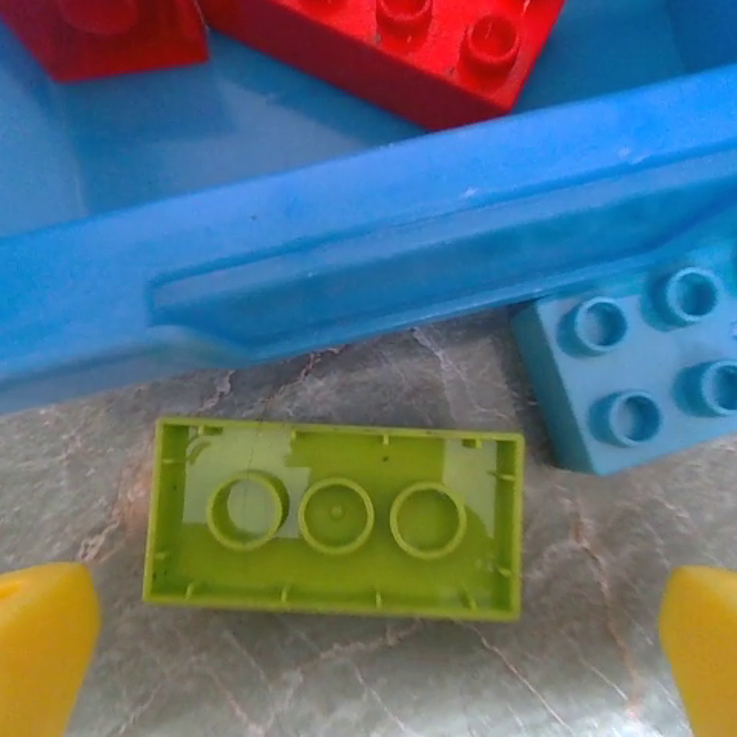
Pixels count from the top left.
**In a left-to-right mirrored copy of this picture, which half holds the light blue plastic brick at [716, 341]: left or right? Return JSON.**
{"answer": "left"}

**Is the light blue plastic brick at [716, 341] lost if only the left half of the frame is kept? Return JSON.**
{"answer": "yes"}

